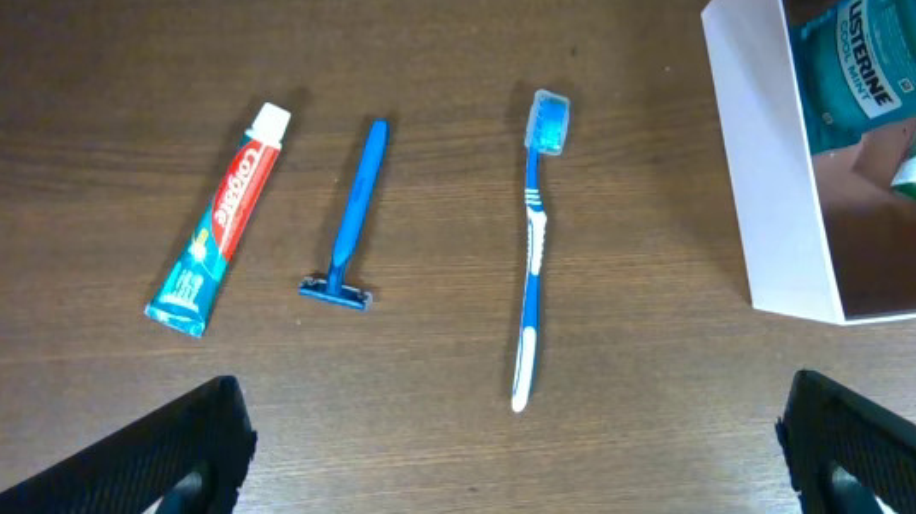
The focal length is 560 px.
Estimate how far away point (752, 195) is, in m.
0.310
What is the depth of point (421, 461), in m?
0.325
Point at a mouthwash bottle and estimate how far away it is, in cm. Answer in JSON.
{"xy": [908, 52], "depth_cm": 22.6}
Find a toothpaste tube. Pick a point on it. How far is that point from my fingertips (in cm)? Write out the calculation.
Where the fingertips would meet: at (515, 404), depth ~ 9.5 cm
Toothpaste tube: at (180, 308), depth ~ 32.1 cm
Ahead = object depth - fingertip depth = 32.1 - 9.5 = 22.6 cm
Right of the fingertips ~ -19.7 cm
Down from the fingertips ~ 2.5 cm
Distance = sqrt(ahead**2 + right**2 + down**2) = sqrt(22.6**2 + (-19.7)**2 + 2.5**2) = 30.1 cm
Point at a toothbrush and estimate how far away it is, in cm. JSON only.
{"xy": [547, 122], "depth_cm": 33.2}
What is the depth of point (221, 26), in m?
0.351
